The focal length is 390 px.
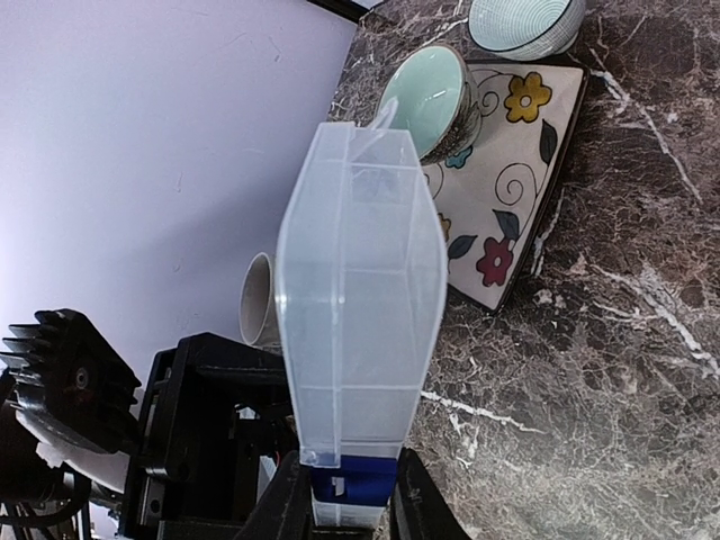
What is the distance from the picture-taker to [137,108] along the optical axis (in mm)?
542

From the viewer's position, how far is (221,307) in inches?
27.92

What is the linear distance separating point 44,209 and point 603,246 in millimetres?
754

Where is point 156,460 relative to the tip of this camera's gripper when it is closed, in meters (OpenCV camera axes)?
(-0.081, 0.028, 0.041)

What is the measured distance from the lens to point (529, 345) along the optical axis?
26.1cm

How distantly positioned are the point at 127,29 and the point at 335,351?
2.327ft

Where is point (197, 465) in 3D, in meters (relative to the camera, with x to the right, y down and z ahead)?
(-0.069, 0.088, 0.150)

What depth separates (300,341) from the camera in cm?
5.4

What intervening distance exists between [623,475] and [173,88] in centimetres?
74.9

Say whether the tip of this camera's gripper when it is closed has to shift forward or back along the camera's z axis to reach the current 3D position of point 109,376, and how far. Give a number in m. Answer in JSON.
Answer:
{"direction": "forward", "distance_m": 0.019}

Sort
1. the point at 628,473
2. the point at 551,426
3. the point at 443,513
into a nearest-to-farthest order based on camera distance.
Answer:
the point at 443,513, the point at 628,473, the point at 551,426

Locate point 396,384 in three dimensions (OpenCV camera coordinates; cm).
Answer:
(0.7, 1.8, 5.8)

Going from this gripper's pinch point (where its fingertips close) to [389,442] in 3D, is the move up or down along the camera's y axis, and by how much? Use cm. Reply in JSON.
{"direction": "up", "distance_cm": 2.0}

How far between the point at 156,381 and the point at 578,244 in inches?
10.80

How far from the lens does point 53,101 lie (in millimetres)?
466

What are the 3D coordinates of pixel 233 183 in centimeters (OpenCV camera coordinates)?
(-20.7, -15.5, 65.6)

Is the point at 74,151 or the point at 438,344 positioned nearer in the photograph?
the point at 438,344

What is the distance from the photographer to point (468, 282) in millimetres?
305

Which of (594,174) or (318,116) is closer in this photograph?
(594,174)

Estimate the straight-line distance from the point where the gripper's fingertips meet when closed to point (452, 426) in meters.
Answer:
0.24

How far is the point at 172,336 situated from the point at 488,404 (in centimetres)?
60.0

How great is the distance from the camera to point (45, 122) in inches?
18.48

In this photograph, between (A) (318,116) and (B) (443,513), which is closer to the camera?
(B) (443,513)

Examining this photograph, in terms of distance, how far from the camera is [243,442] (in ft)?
0.60

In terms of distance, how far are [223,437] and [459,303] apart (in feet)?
0.75

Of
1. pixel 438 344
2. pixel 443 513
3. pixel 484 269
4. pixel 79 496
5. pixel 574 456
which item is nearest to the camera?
pixel 443 513

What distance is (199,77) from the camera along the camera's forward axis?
1.885ft
